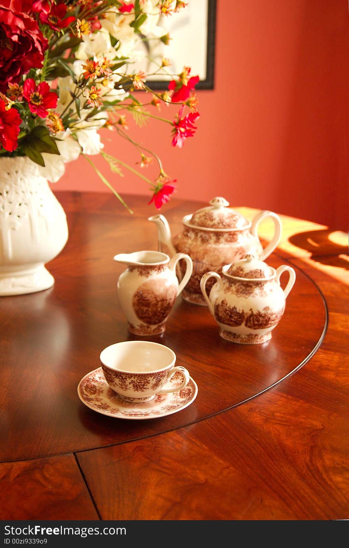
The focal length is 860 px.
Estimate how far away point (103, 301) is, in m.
1.40
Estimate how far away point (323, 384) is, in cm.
112.1
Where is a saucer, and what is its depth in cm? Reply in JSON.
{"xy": [128, 410], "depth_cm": 104.4}
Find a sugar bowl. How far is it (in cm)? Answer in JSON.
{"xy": [247, 299], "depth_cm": 122.8}
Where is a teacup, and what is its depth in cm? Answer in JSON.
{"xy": [140, 369], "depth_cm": 111.3}
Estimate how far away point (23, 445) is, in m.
0.99
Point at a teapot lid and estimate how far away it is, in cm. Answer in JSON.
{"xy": [218, 216], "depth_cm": 139.7}
